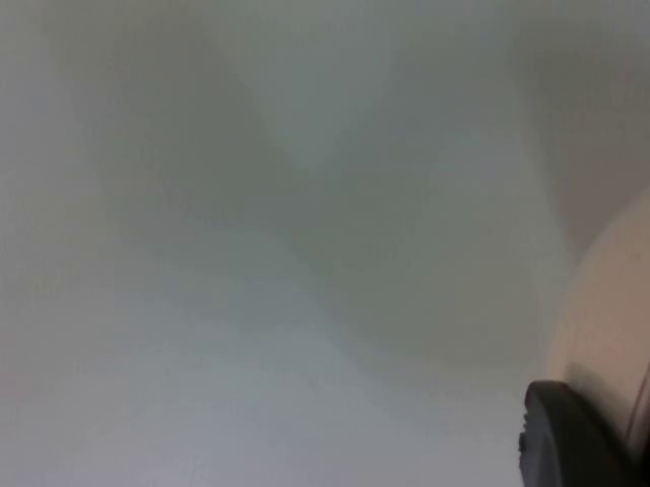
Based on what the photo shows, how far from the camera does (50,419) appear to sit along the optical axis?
0.240 m

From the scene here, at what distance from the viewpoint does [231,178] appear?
0.225 metres

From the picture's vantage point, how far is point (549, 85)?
218 millimetres

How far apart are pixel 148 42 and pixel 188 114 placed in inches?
1.08

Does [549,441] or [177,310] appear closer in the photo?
[549,441]

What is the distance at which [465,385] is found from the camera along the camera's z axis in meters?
0.236

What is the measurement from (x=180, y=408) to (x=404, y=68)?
0.494 ft

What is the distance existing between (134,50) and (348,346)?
130mm

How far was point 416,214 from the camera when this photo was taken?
0.226 meters

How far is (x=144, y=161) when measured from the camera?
22.4 centimetres

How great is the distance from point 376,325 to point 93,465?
122 millimetres

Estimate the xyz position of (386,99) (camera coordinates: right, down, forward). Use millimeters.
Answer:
(20, -54, 220)

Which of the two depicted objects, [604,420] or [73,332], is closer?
[604,420]

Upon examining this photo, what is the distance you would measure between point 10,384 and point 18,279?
0.134ft

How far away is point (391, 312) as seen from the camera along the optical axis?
9.09 inches

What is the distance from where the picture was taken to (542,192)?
224 mm

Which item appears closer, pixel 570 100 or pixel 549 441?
pixel 549 441

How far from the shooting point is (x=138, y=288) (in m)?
0.232

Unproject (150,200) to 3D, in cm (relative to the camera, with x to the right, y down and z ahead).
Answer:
(-6.5, -2.0, 22.6)

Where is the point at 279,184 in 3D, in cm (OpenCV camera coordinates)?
(-1.8, -2.6, 22.5)

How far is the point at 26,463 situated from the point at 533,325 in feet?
0.658
